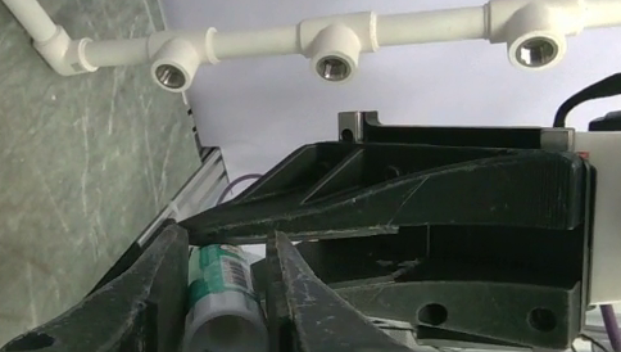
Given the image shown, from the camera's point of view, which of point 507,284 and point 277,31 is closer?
point 507,284

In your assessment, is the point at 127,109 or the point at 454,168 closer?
the point at 454,168

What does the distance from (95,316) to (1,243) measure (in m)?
0.47

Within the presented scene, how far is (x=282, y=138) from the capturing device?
88.7 cm

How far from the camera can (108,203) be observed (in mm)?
639

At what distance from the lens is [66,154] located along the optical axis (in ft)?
1.87

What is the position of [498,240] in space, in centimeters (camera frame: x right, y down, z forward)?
(6.3, 2.2, 19.6)

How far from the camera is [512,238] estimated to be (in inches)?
7.63

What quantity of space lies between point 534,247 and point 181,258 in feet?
0.40

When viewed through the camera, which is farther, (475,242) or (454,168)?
(475,242)

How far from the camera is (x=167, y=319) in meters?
0.10

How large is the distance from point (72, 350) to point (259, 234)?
0.10m

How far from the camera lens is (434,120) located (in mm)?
822

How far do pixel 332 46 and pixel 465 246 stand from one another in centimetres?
28.1

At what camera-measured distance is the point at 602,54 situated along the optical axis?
0.74m

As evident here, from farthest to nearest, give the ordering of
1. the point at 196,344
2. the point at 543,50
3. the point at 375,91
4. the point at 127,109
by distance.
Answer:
the point at 375,91
the point at 127,109
the point at 543,50
the point at 196,344

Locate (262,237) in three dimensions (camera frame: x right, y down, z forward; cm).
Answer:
(-1.5, 1.9, 17.0)

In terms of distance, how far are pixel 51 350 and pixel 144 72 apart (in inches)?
27.29

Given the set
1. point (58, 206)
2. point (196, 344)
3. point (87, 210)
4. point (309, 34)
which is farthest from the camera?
point (87, 210)

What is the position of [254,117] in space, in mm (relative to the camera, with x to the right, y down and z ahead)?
(-91, -93, 879)

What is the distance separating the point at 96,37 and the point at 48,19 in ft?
0.38

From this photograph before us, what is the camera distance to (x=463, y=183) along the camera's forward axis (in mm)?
179

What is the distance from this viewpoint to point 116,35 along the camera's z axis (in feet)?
2.16
